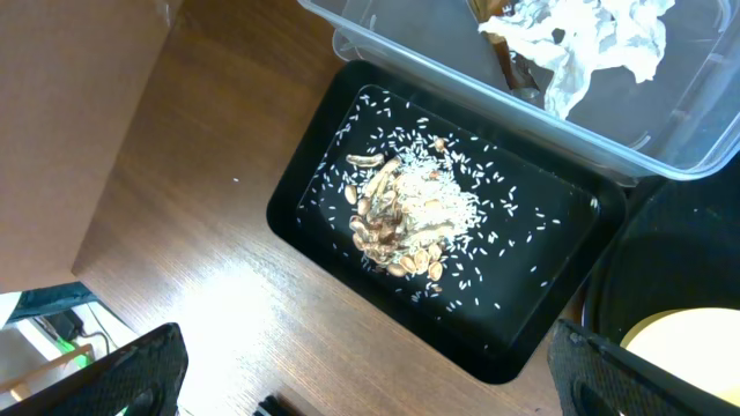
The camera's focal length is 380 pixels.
How much do the fingers need to go left or right to get in line with the black tray seen at <487, 335>? [centimetres] A rough figure will do. Positive means right.
=> +11
